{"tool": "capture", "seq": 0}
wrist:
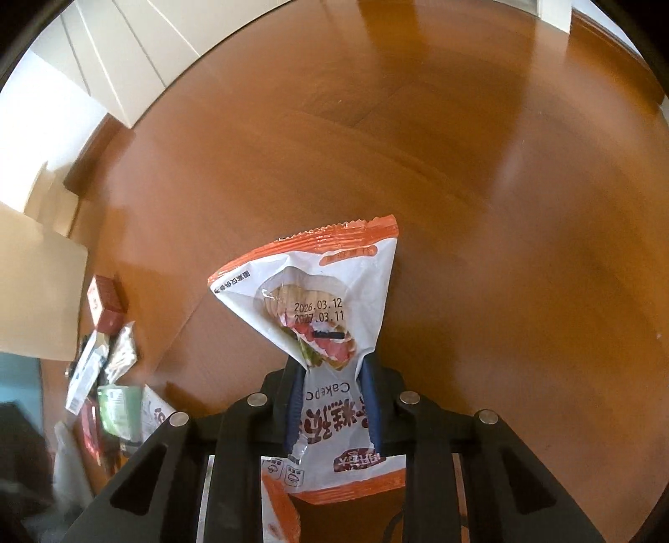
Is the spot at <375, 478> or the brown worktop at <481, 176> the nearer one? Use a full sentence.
Between the spot at <375, 478> and the brown worktop at <481, 176>, the one that comes first in depth is the spot at <375, 478>.

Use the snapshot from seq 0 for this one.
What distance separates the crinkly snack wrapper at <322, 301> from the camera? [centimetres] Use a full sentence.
The crinkly snack wrapper at <322, 301> lies at roughly 10.3 centimetres from the camera.

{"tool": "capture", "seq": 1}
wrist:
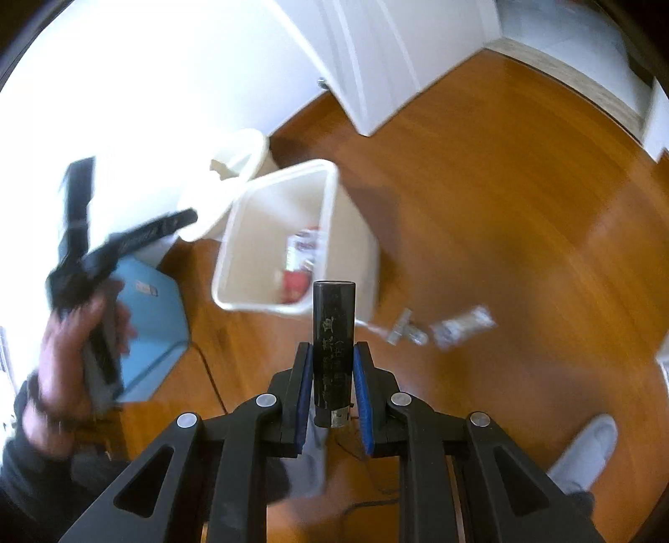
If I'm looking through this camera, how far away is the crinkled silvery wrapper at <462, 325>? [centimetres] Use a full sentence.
Seen from the camera, the crinkled silvery wrapper at <462, 325> lies at a depth of 42.7 centimetres.

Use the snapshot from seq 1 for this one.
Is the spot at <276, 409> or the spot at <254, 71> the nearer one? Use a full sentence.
Of the spot at <276, 409> and the spot at <254, 71>, the shallower in depth is the spot at <276, 409>.

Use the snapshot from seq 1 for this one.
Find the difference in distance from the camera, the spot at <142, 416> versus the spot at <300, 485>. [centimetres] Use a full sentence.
With the spot at <300, 485> set to zero depth, the spot at <142, 416> sits at 38.3 centimetres.

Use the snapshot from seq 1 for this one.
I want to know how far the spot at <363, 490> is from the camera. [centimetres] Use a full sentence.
From the lens, the spot at <363, 490> is about 40.0 centimetres away.

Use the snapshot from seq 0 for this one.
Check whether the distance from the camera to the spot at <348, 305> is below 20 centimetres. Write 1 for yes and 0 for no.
1

